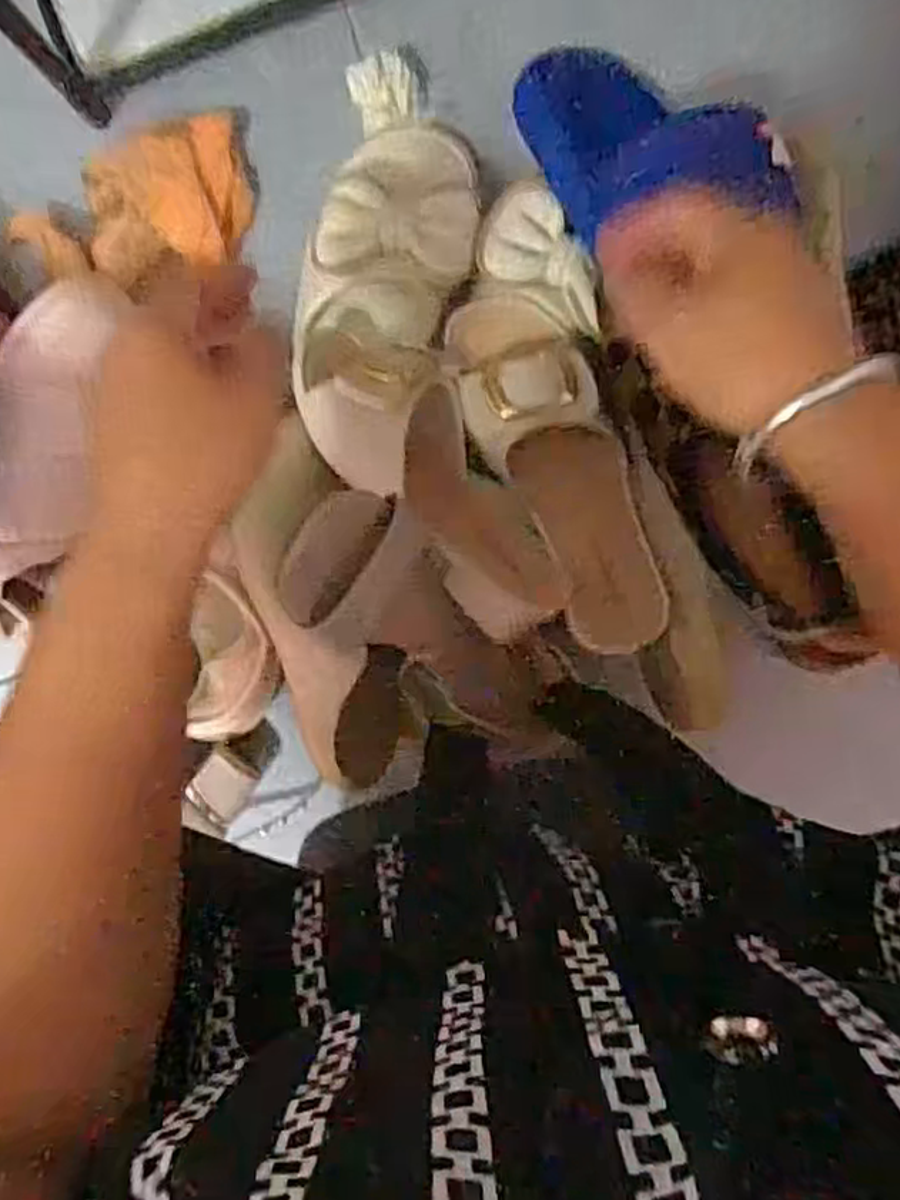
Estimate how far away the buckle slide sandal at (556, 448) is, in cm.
54.3
